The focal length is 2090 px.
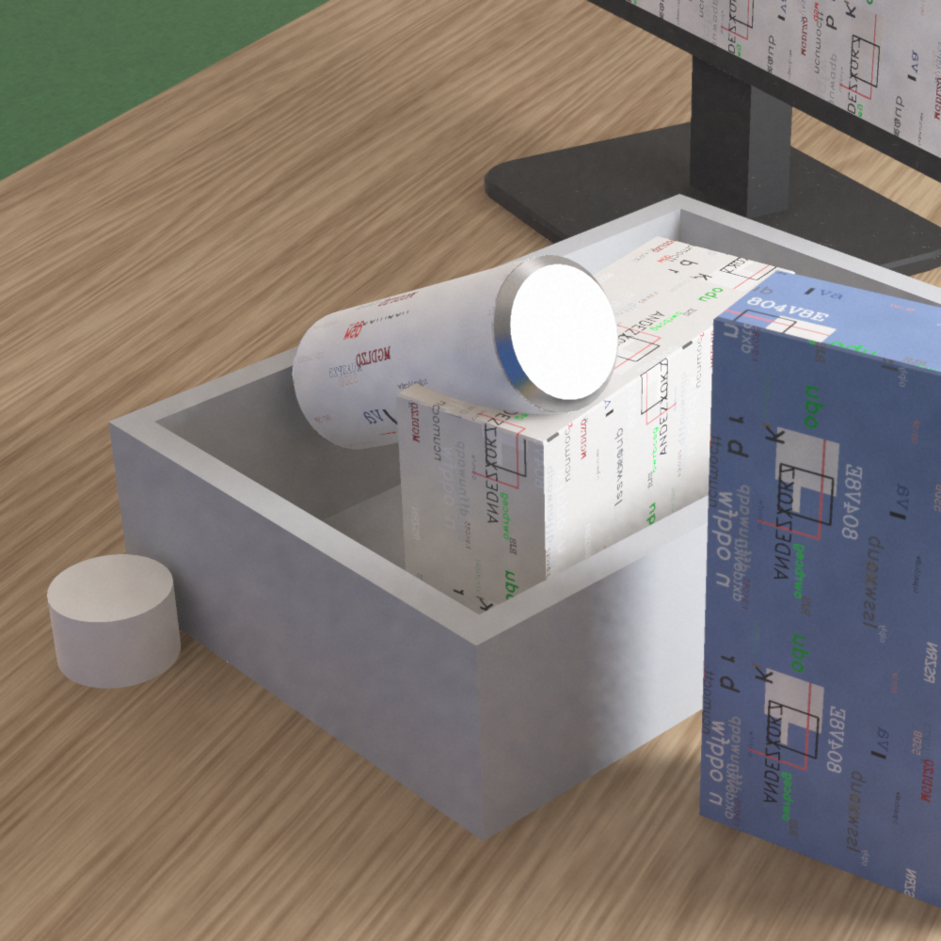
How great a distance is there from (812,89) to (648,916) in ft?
1.54

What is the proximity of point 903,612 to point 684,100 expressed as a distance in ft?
2.34

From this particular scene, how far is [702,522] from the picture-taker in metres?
0.68

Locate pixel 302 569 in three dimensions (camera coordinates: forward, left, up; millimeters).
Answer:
(689, 55, -33)

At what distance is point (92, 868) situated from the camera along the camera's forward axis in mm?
658

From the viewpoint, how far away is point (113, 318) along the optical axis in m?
1.01

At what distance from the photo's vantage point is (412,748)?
676 mm

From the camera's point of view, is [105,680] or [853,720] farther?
[105,680]

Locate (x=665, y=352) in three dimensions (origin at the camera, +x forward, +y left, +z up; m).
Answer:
(0.735, -0.069, 0.042)

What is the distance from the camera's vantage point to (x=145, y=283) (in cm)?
104.4

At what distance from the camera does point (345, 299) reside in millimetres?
1020

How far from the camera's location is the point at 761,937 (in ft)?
2.04

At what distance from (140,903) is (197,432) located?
196 millimetres

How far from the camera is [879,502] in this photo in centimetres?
57.7

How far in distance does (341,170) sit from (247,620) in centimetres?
49.0

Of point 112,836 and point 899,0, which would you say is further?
point 899,0

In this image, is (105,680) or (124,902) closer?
(124,902)
